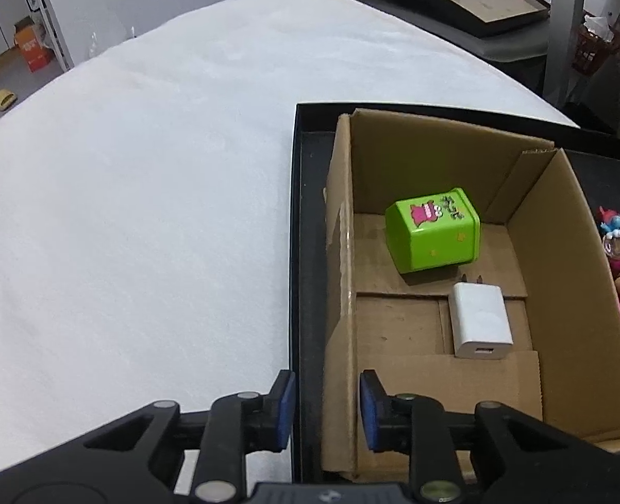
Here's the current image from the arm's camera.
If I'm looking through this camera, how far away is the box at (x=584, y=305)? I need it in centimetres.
18.3cm
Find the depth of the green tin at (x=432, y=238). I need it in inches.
9.0in
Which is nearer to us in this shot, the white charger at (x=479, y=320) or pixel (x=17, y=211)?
The white charger at (x=479, y=320)
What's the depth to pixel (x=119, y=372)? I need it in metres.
0.234m
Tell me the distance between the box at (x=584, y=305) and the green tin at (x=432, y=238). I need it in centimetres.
10.4cm
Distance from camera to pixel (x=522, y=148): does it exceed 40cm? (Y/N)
N
